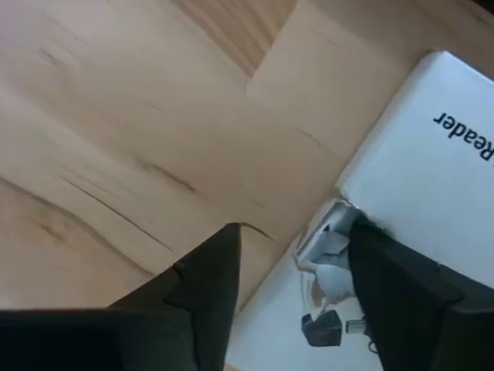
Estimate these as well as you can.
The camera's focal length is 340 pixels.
Could you estimate how far the white card-reader box @ (x=478, y=176) is from the fingertips of the gripper, in cm? 5.3 centimetres
